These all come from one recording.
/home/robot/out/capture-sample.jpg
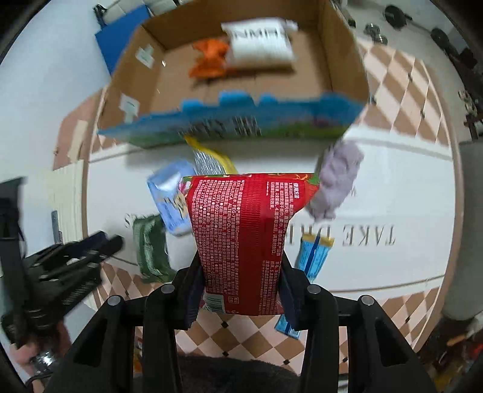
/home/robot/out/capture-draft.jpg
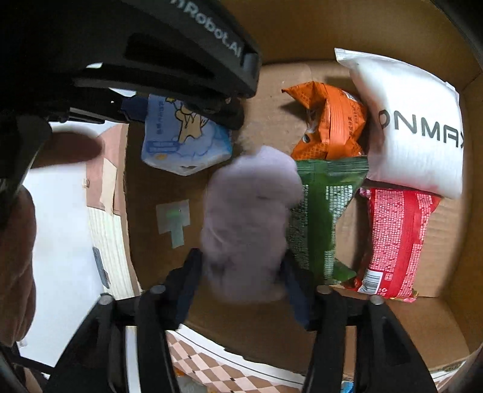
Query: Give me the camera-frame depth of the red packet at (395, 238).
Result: 9.8 cm
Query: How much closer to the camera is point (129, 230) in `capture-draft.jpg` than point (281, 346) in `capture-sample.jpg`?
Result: 11.5 cm
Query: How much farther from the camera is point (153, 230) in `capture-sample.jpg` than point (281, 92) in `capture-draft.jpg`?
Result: 11.3 cm
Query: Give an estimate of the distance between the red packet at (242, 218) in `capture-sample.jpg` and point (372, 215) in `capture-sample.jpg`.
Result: 22.2 cm
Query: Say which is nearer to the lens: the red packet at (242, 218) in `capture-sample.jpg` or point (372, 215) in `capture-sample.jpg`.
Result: The red packet at (242, 218) in `capture-sample.jpg`
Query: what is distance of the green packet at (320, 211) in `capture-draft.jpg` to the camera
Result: 9.2 cm
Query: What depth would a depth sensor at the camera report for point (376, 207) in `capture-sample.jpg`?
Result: 20.9 cm
